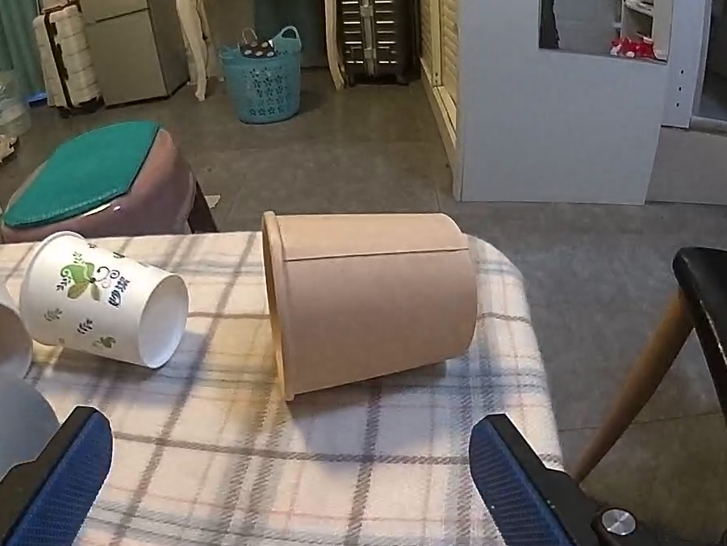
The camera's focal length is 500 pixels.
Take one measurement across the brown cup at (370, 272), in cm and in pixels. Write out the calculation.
Real span ≈ 7.3 cm
Edge pixels: (364, 214), (382, 375)
Span in the image = √((382 - 364)² + (375 - 214)²) = 162 px
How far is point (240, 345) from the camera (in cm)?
28.4
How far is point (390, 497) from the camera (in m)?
0.196
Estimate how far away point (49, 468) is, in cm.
8.4
